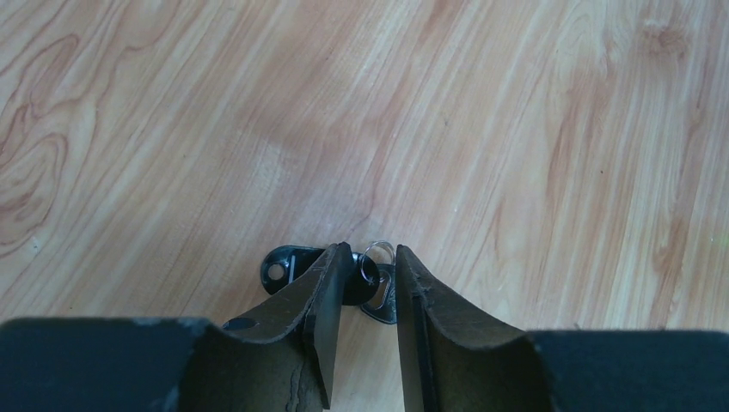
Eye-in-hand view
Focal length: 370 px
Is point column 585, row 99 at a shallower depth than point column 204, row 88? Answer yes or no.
No
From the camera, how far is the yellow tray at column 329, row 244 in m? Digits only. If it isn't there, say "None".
None
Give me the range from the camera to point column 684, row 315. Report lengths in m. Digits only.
0.217
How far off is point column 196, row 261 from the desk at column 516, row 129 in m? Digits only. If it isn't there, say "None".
0.163
